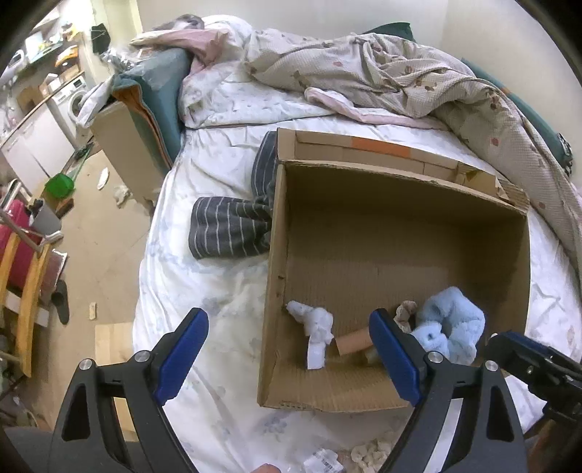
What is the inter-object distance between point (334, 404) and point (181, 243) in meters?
0.280

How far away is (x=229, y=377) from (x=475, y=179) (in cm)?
43.6

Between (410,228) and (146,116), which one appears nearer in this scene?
(410,228)

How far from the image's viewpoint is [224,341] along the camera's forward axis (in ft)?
0.768

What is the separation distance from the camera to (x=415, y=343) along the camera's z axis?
7.6 centimetres

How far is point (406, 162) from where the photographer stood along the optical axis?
30.3cm

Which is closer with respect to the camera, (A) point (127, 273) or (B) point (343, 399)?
(B) point (343, 399)

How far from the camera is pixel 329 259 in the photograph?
0.813ft

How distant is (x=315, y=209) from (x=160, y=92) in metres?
0.396

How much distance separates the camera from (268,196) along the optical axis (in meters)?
0.299

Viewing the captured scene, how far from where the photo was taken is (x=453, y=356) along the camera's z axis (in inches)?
6.24

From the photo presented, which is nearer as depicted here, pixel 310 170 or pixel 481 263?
pixel 310 170

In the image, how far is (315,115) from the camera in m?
0.499

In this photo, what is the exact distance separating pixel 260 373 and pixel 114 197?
4.479 ft

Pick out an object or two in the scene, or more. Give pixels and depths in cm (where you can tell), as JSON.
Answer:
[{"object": "white printed sheet", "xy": [204, 291], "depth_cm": 26.4}, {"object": "small white cloth", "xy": [315, 333], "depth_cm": 21.2}, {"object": "cardboard box", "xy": [276, 277]}, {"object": "tan roll", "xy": [355, 342], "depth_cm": 22.4}, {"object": "striped grey garment", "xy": [229, 231], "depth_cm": 28.4}]

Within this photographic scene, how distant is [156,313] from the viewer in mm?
251

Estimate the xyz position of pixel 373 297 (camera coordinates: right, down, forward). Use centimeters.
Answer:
(9.6, 5.7, 23.7)

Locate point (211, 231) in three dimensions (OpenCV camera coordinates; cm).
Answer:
(-10.2, -2.1, 28.4)
